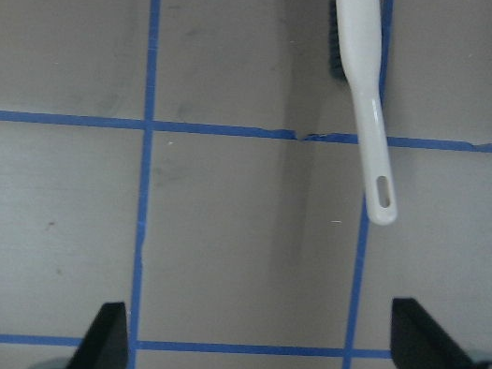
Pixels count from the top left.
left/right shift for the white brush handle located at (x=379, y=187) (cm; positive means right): 12.8
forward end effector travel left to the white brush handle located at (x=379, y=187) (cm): 23.5
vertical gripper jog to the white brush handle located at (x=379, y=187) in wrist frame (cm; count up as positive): 0.5
